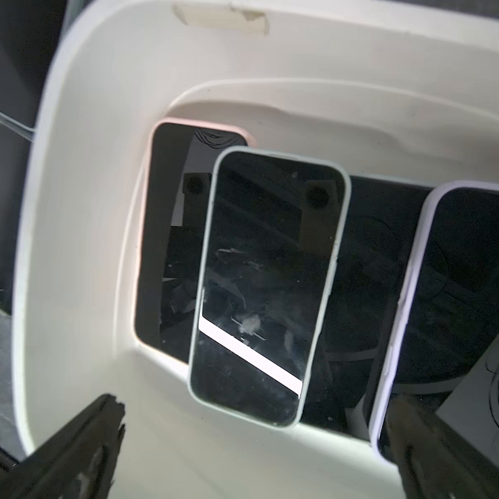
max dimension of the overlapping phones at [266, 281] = 14.6 cm.
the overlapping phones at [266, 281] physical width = 7.2 cm.
